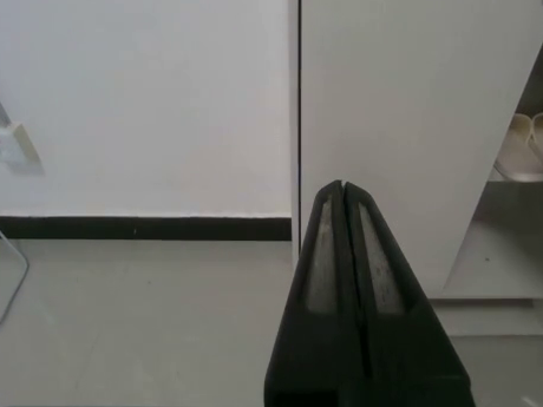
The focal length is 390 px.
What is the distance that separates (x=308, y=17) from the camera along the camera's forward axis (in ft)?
1.119

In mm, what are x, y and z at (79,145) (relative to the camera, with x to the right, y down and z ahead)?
(-362, -110, 784)

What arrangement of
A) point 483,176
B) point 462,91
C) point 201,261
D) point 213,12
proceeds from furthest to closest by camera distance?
point 201,261 > point 213,12 > point 483,176 > point 462,91

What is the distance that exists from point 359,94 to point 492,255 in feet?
1.548

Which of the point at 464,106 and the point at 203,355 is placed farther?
the point at 203,355

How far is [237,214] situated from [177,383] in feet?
1.156

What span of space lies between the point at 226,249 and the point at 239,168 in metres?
0.207

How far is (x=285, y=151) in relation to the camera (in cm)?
74.6

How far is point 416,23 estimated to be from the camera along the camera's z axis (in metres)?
0.341

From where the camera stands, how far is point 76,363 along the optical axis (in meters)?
0.722

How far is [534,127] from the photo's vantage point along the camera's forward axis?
1.875 ft

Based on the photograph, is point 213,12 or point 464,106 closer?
point 464,106

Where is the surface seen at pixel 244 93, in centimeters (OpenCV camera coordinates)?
(-4.5, -18.9, 68.5)

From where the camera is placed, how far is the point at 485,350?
0.685 metres

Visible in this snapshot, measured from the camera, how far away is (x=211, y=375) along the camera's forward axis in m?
0.685

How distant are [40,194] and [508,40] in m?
0.887

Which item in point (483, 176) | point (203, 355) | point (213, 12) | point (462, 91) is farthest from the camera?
point (203, 355)

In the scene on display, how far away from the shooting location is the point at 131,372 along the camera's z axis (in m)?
0.702

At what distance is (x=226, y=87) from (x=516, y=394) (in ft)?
2.391

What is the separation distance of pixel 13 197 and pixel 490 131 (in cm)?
91.7

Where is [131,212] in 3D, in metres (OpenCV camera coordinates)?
(-0.302, 0.021, 0.884)

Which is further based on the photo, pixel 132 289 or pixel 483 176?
pixel 132 289

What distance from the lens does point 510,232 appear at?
2.317 feet
